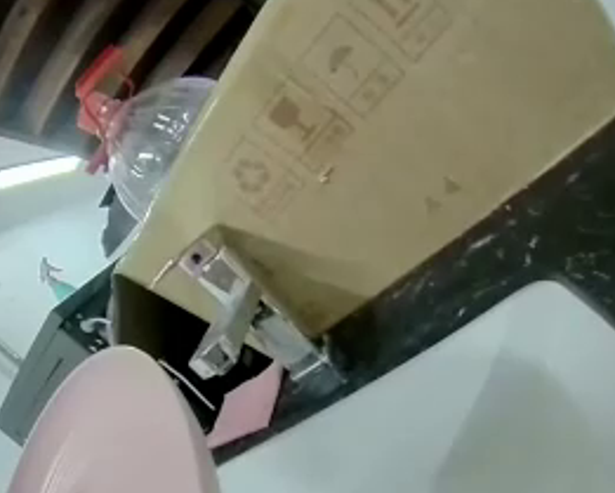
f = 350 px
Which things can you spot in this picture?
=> A cardboard box, a metal faucet, a white basin, a clear plastic bottle with a red top, a dark box and a rounded pink object.
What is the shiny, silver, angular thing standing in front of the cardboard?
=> It is a metal faucet.
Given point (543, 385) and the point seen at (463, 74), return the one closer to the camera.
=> point (543, 385)
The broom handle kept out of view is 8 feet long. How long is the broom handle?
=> 8 feet
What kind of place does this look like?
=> Beside a sink
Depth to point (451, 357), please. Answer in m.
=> 0.250
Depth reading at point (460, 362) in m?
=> 0.239
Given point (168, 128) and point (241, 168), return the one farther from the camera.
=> point (168, 128)
